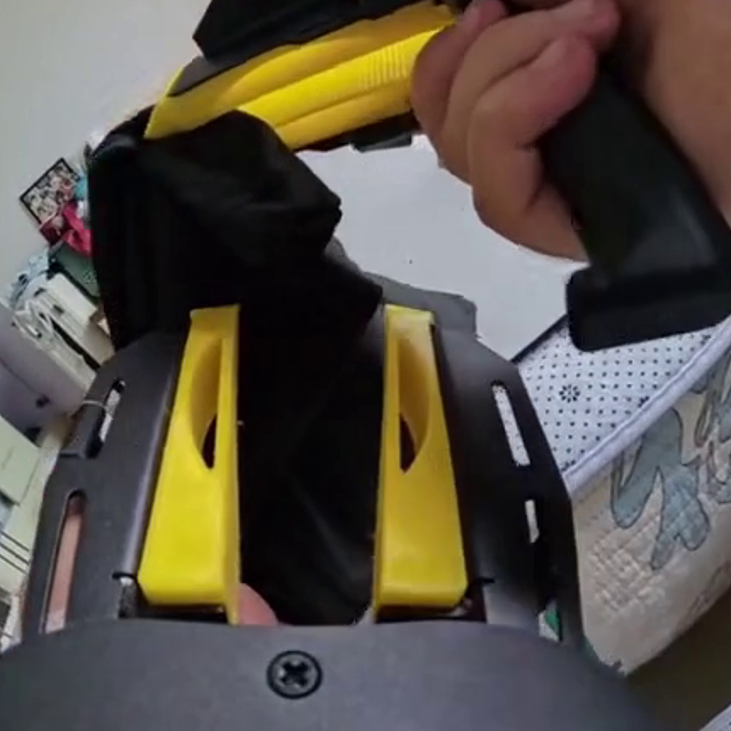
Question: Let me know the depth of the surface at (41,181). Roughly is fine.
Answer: Looks like 183cm.

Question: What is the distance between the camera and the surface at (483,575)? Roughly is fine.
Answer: About 7cm from the camera.

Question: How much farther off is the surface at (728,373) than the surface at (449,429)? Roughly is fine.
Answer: Something like 17cm.

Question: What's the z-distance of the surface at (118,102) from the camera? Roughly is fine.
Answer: It's about 180cm away.

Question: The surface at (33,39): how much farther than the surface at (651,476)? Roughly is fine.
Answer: The surface at (33,39) is farther by 124cm.

